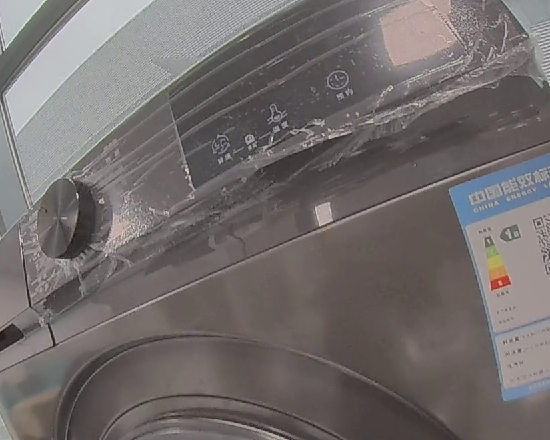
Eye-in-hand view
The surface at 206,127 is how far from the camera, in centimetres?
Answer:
19.5 cm.
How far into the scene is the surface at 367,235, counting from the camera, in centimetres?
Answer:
17.0 cm.
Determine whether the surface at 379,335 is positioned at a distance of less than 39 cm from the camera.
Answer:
Yes.
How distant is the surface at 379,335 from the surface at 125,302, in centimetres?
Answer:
16.3 cm.
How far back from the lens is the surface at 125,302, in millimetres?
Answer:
216 mm.
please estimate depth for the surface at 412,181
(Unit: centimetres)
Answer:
16.3 cm.
